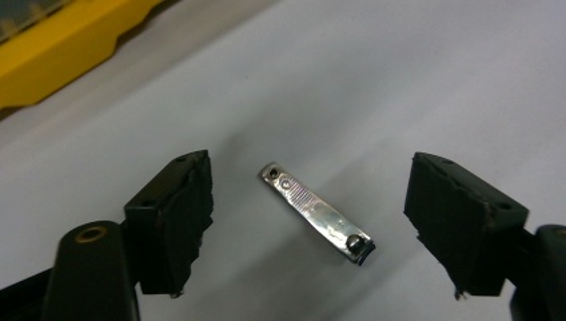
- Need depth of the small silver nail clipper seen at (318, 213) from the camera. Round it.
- 0.13 m
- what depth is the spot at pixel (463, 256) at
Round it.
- 0.07 m
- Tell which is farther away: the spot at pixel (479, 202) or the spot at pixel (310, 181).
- the spot at pixel (310, 181)
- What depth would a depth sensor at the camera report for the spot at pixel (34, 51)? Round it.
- 0.13 m
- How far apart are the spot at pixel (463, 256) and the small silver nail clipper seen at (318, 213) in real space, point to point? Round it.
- 0.06 m
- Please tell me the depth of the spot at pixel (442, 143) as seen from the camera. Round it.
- 0.14 m
